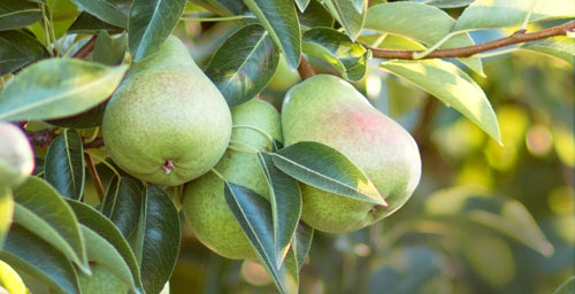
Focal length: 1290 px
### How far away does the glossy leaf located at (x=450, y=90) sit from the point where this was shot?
approximately 70.1 centimeters

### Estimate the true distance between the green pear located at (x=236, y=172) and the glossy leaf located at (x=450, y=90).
approximately 12.6 centimeters

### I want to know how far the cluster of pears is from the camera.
approximately 68.9 centimeters

